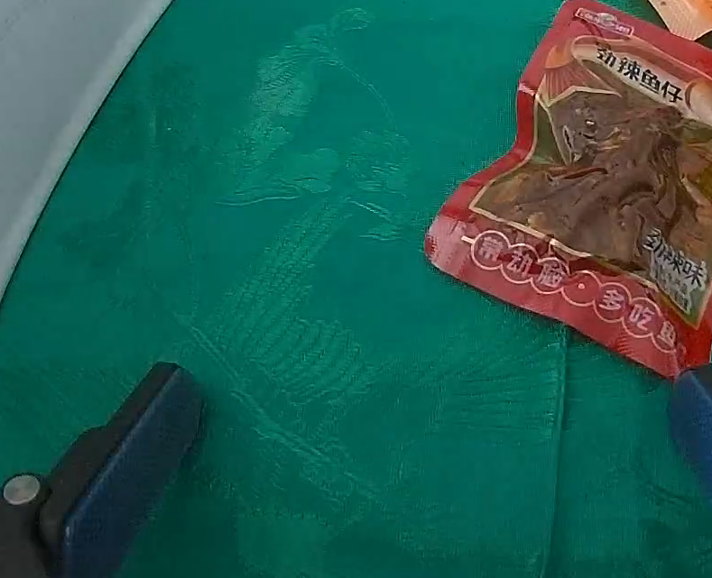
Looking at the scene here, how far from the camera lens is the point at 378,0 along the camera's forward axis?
0.188 m

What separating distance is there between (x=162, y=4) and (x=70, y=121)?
71 millimetres

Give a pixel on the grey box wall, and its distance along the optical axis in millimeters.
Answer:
(1, 22), 117 millimeters

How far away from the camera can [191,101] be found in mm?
172

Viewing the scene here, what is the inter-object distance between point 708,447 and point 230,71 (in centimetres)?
17.6

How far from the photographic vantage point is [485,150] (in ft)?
0.484

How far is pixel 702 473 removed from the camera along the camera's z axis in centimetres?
8.9

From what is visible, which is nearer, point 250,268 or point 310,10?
point 250,268

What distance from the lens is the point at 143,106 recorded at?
174 millimetres

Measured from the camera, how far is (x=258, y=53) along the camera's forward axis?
18.0 cm

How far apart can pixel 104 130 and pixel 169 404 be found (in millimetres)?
110

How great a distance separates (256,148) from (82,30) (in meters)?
0.075

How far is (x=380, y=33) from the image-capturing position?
0.177m

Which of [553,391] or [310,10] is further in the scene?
[310,10]

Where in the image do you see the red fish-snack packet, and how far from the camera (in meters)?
(605,184), 0.124 meters

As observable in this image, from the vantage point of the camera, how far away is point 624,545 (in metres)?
0.096

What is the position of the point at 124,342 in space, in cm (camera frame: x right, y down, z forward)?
(-5.9, 1.5, 13.3)

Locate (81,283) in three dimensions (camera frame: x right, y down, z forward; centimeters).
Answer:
(-7.7, 0.1, 14.3)

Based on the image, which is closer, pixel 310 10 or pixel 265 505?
pixel 265 505
